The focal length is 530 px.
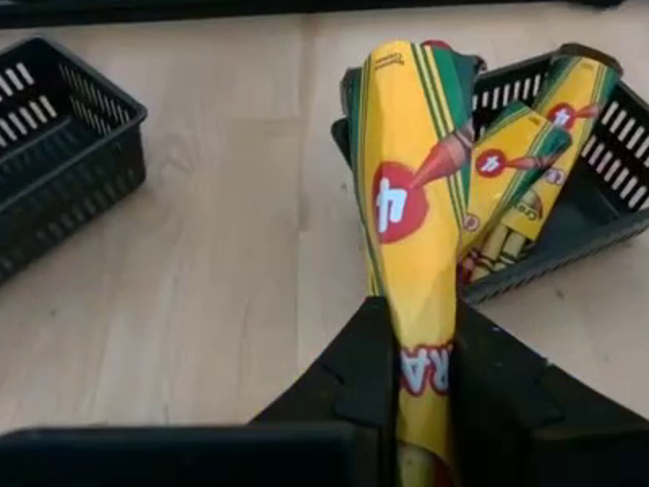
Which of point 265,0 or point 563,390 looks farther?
point 265,0

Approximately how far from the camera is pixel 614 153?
27.8 centimetres

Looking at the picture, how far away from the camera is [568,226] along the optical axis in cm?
28.2

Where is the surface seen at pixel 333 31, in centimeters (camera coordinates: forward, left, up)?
(39.9, -0.7, 16.2)

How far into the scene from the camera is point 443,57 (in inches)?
4.03

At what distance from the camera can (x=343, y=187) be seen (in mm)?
311

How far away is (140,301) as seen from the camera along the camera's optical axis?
0.912 ft

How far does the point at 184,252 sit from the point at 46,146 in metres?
0.128

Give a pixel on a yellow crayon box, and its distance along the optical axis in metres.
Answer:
(408, 177), 0.097 metres

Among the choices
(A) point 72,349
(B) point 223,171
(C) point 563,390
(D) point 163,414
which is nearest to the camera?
(C) point 563,390

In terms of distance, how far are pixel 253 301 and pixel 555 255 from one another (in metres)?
0.147

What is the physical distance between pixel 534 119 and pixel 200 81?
0.762ft

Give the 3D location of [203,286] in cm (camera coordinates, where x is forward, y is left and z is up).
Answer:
(28.0, 6.2, -2.2)

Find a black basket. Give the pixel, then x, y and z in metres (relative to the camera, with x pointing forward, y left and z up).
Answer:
(618,161), at (0.276, -0.161, 0.045)

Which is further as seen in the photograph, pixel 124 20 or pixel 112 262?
pixel 124 20

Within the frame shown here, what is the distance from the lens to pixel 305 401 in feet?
0.213

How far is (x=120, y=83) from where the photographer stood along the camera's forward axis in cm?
37.9

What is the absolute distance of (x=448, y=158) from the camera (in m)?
0.097

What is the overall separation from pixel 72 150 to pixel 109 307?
12.3 centimetres
